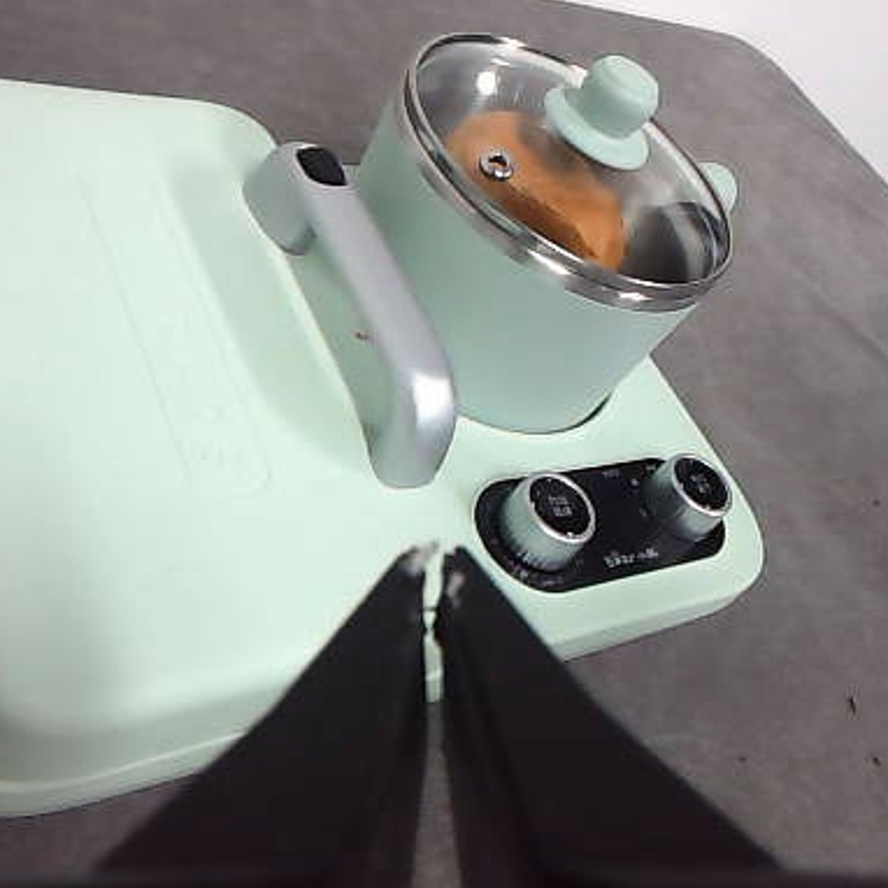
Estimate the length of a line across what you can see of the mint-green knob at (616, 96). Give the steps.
Real size ≈ 4.2 cm
Edge pixels: (580, 150), (637, 65)
Size in pixels = √((637 - 580)² + (150 - 65)²) = 102 px
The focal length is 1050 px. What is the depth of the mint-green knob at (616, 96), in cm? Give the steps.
Distance = focal length × real size / size in pixels = 1050 × 4.2 / 102 = 43.2 cm
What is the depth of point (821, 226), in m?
0.881
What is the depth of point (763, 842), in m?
0.432
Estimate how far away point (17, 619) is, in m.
0.265
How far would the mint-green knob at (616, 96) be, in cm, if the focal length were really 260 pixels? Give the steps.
Distance = focal length × real size / size in pixels = 260 × 4.2 / 102 = 10.7 cm
